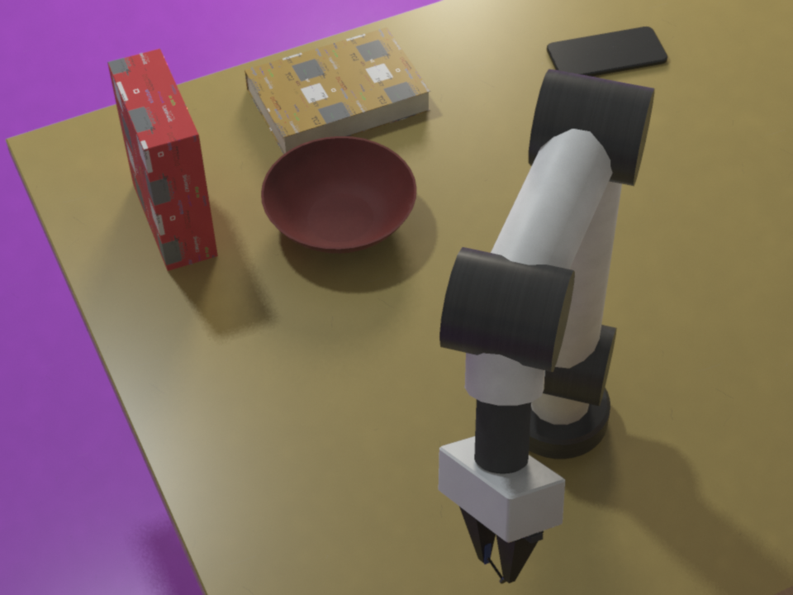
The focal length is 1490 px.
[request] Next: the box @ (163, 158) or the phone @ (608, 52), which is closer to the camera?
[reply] The box is nearer.
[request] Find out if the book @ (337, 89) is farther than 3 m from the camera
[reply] no
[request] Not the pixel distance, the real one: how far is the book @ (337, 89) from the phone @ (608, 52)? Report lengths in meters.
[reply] I'd say 0.37 m.
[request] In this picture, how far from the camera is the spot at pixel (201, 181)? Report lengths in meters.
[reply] It's 1.68 m away.
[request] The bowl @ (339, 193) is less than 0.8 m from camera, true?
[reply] no
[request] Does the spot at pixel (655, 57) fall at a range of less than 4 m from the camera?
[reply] yes
